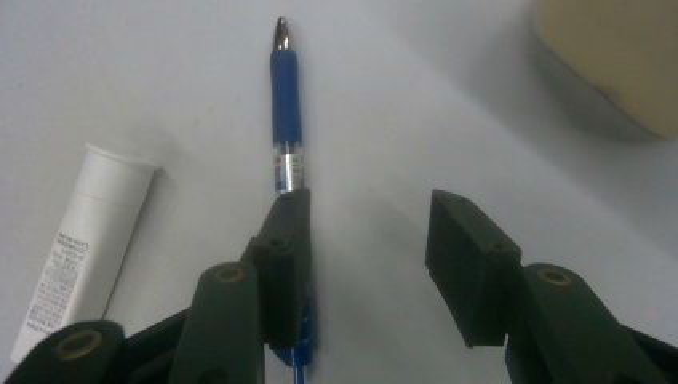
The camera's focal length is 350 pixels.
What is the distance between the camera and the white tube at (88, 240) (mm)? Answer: approx. 130mm
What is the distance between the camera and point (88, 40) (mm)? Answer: approx. 163mm
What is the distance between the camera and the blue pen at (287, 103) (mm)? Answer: approx. 139mm
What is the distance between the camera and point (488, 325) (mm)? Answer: approx. 73mm
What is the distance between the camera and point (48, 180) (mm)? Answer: approx. 160mm
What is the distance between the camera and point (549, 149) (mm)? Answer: approx. 136mm
